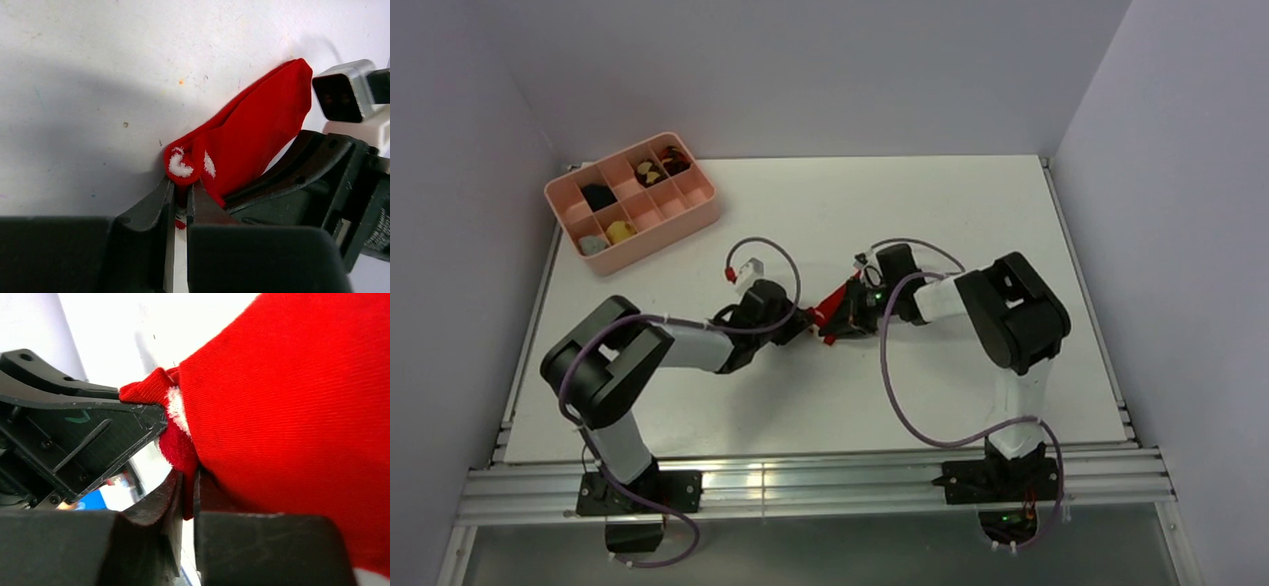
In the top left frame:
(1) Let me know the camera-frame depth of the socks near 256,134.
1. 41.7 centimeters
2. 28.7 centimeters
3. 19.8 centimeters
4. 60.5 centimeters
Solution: 3.
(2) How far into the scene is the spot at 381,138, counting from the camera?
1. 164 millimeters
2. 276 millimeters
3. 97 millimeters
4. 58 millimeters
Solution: 1.
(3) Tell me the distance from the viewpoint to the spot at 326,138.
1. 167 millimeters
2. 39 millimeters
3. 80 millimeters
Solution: 1.
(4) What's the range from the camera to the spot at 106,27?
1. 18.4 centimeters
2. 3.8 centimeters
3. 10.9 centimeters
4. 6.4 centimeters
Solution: 3.
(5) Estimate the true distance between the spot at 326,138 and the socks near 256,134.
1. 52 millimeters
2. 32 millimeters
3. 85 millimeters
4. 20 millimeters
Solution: 1.
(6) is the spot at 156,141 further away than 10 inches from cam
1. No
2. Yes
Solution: 1.
